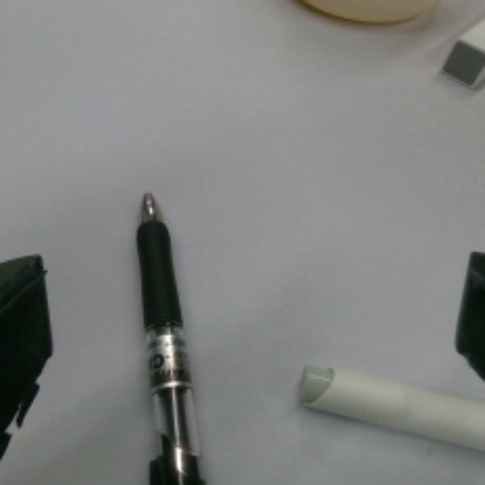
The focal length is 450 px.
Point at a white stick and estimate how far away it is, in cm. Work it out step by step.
Position in the image: (415, 411)
Edges: (424, 439), (436, 392)
Span in pixels = sqrt((436 - 424)^2 + (439 - 392)^2) = 49 px
Actual span ≈ 1.3 cm
Distance = focal length * actual span / span in pixels = 450 * 1.3 / 49 = 11.9 cm
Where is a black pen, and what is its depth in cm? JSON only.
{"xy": [165, 340], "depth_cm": 13.3}
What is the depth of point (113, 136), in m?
0.194
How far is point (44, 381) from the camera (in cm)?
13.4
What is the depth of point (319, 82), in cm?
22.2
